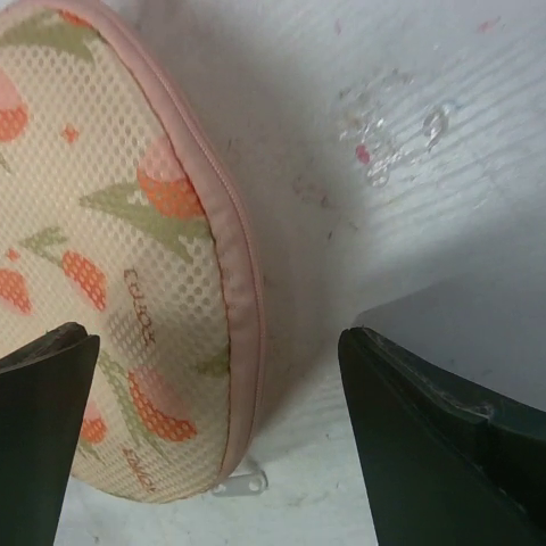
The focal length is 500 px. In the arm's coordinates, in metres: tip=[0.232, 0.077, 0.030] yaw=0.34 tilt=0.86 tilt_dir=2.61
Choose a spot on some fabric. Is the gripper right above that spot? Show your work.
Fabric: at (25, 221)
Going straight down, the gripper lands at: (215, 332)
Gap right in the image ~ -0.060 m
Gap up in the image ~ 0.031 m
Image right, in the arm's axes = (cos(yaw), sin(yaw)) = (cos(0.34), sin(0.34)) = (0.943, 0.333)
Image up, in the arm's axes = (-sin(yaw), cos(yaw)) = (-0.333, 0.943)
Move = gap right * image right + gap up * image up = -0.060 * (0.943, 0.333) + 0.031 * (-0.333, 0.943) = (-0.067, 0.009) m
Goal = tip + move = (0.232, 0.077) + (-0.067, 0.009) = (0.165, 0.086) m
Distance to move = sqrt((-0.067)**2 + 0.009**2) = 0.068 m
Lined up (within 0.02 m)? 0.068 >= 0.02, so no
